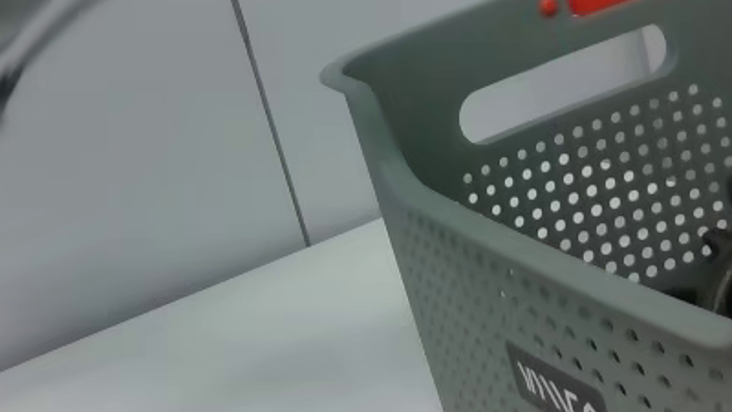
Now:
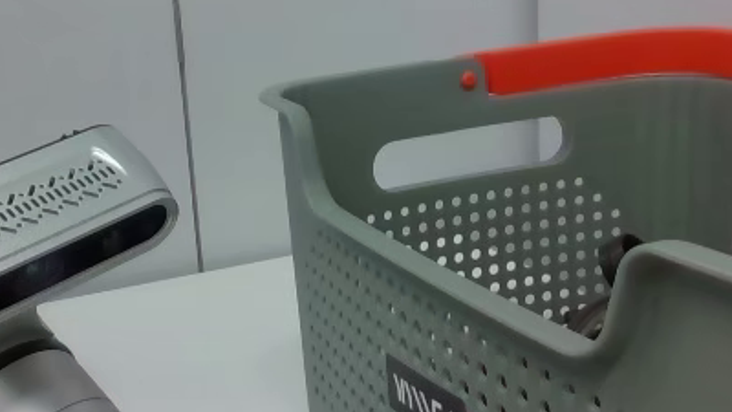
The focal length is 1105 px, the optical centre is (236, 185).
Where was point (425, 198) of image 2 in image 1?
[524, 143]
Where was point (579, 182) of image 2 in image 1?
[693, 90]
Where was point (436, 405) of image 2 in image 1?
[570, 396]
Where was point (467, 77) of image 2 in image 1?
[547, 3]
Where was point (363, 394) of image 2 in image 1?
[490, 383]
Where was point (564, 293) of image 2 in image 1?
[699, 213]
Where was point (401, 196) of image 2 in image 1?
[497, 147]
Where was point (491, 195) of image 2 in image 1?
[597, 124]
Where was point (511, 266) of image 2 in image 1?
[634, 195]
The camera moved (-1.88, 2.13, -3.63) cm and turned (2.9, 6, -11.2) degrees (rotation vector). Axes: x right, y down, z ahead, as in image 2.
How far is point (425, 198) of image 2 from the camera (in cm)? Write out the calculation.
In image 1: (524, 143)
Lens distortion: small
With the camera's turn undone = (524, 143) rotated by (-2.9, -6, 11.2) degrees = (401, 243)
Parallax in y = 243 − 198 = 45 px
Pixels from centre = 243 − 185 = 58 px
Depth = (focal length × move down − pixels from centre × move ahead) / parallax = (1105 × 2.13 − 58 × (-3.63)) / 45 = (2353.65 − (-210.54)) / 45 = 2564.19 / 45 = 57.0 cm
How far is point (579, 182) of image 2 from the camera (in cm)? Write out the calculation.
In image 1: (693, 90)
Lens distortion: small
With the camera's turn undone = (693, 90) rotated by (-2.9, -6, 11.2) degrees = (567, 224)
Parallax in y = 224 − 182 = 42 px
Pixels from centre = 224 − 185 = 39 px
Depth = (focal length × move down − pixels from centre × move ahead) / parallax = (1105 × 2.13 − 39 × (-3.63)) / 42 = (2353.65 − (-141.57)) / 42 = 2495.22 / 42 = 59.4 cm
